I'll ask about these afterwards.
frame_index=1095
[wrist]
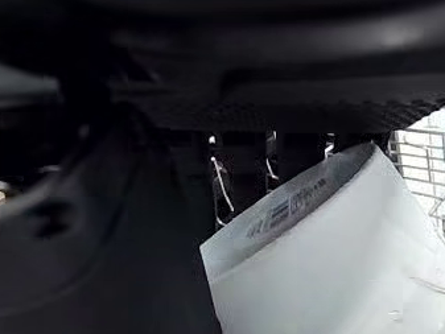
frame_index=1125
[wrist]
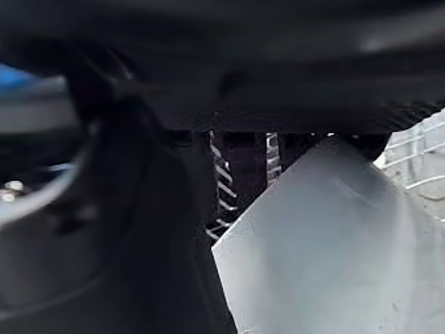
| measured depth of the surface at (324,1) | 52 millimeters |
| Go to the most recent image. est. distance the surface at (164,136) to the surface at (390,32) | 37 millimeters |
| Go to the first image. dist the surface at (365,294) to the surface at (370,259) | 8 millimeters |
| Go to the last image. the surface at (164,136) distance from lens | 64 millimeters |
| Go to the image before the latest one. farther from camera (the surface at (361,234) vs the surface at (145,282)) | The surface at (361,234) |
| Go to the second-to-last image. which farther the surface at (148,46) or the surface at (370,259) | The surface at (370,259) |
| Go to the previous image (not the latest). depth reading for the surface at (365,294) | 84 millimeters |
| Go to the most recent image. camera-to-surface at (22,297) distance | 51 millimeters |
